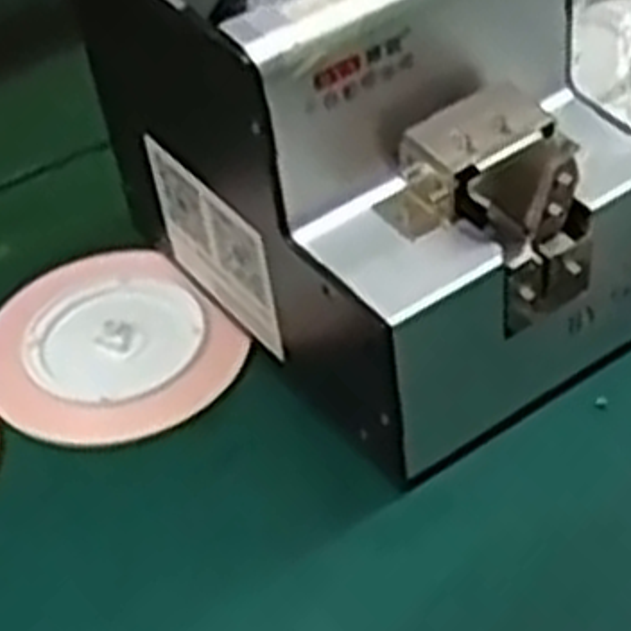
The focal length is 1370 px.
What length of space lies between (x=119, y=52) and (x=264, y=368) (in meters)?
0.122

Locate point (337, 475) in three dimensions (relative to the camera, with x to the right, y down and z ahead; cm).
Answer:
(0.8, 5.6, 48.1)

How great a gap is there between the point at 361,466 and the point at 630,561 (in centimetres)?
10.0

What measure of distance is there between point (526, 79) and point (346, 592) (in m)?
0.194

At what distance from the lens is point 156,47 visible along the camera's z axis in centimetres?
47.0

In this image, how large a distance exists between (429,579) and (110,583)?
4.18 inches

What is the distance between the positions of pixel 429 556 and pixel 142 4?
202 millimetres

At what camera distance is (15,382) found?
525mm

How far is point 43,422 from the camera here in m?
0.511

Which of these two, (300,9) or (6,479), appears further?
(6,479)

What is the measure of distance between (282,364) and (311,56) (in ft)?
0.429

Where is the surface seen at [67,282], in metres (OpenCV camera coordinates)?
(-0.098, -0.012, 0.562)

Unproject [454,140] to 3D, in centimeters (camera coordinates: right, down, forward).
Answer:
(4.5, -5.6, 44.2)

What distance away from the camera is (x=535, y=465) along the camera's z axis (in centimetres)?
47.6

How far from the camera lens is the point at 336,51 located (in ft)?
1.390

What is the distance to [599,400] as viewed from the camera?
0.488 metres

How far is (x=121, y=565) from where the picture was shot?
0.463 meters

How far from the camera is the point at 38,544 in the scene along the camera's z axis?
18.61 inches

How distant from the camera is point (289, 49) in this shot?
418 mm

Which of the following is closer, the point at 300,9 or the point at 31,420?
the point at 300,9
